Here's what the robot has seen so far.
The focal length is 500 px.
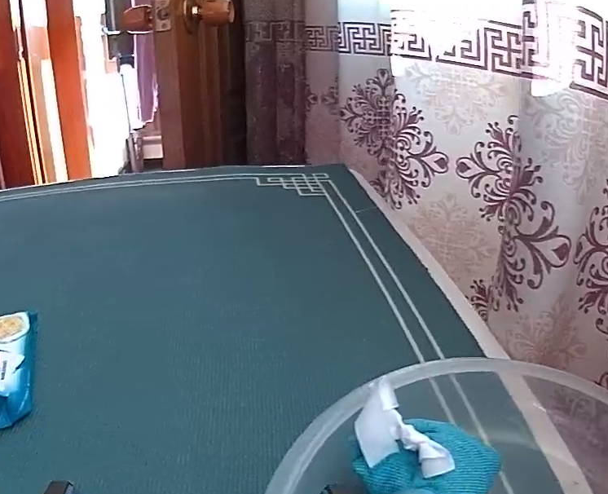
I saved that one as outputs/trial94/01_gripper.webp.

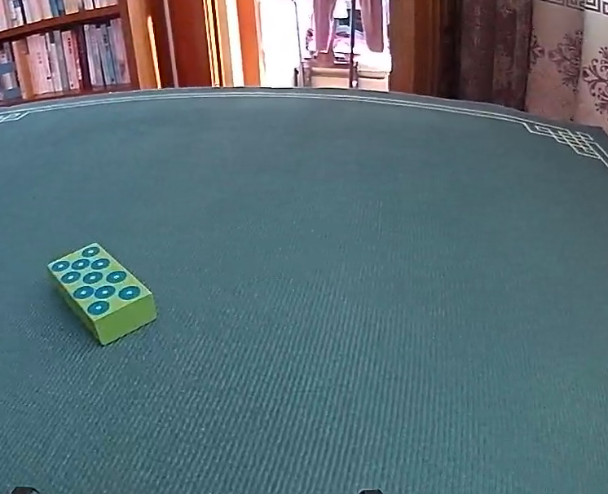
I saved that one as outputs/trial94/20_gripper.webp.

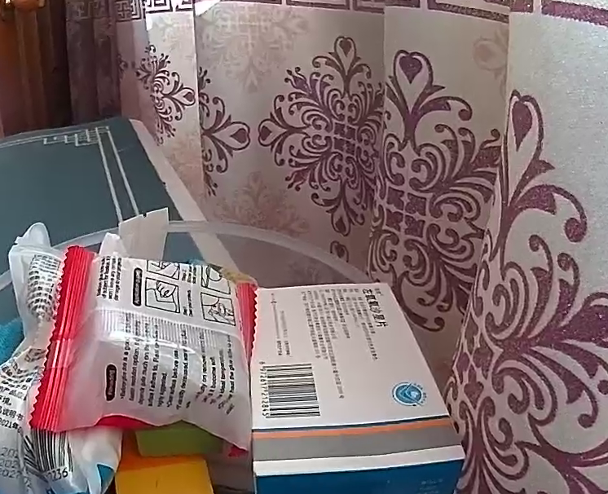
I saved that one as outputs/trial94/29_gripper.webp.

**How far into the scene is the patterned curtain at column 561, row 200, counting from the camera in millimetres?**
101 millimetres

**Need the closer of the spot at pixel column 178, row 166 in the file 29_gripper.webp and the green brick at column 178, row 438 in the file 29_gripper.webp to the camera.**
the green brick at column 178, row 438 in the file 29_gripper.webp

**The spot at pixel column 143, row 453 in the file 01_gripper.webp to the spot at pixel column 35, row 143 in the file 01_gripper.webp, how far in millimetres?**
1530 millimetres

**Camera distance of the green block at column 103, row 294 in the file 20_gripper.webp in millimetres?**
203 millimetres

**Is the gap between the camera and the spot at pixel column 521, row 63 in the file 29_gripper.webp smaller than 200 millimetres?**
yes

